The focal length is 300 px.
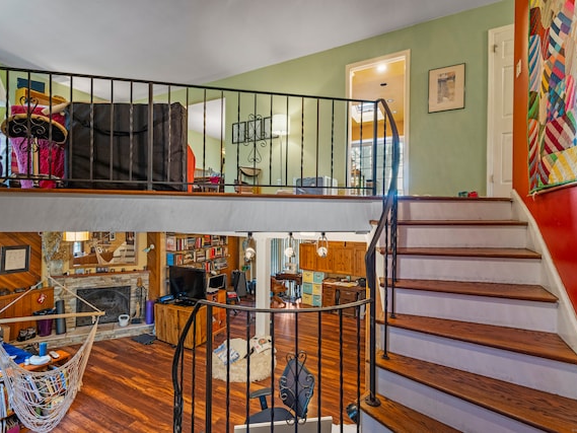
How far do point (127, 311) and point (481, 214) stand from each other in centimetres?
668

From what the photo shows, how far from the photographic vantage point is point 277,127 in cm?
506

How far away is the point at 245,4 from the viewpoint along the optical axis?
146 inches

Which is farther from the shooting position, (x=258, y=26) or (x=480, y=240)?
(x=258, y=26)

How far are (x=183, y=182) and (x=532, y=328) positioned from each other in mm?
2473

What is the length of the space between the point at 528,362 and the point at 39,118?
3249 mm

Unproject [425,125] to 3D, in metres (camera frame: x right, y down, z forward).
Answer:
(1.84, -1.23, 4.09)

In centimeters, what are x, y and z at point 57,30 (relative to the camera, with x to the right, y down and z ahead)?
(-325, -261, 417)

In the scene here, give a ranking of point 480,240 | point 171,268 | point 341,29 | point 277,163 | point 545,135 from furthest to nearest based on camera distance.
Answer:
point 171,268, point 277,163, point 341,29, point 480,240, point 545,135

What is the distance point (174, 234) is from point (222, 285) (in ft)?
5.58

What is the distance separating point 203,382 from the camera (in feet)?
14.5

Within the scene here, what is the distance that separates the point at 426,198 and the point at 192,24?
3.83m

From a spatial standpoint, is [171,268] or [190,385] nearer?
[190,385]

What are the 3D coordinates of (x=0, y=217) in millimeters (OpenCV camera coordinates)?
(-1941, 7, 1992)

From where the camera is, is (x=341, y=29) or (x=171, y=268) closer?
(x=341, y=29)

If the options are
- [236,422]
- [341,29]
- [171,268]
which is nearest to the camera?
[236,422]

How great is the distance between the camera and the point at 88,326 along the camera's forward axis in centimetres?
598

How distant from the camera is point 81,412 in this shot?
12.4ft

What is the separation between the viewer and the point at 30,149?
2.17m

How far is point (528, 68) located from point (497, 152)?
1.60 m

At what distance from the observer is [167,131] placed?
2.44 metres

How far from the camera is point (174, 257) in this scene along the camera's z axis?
22.6ft

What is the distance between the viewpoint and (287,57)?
501 centimetres
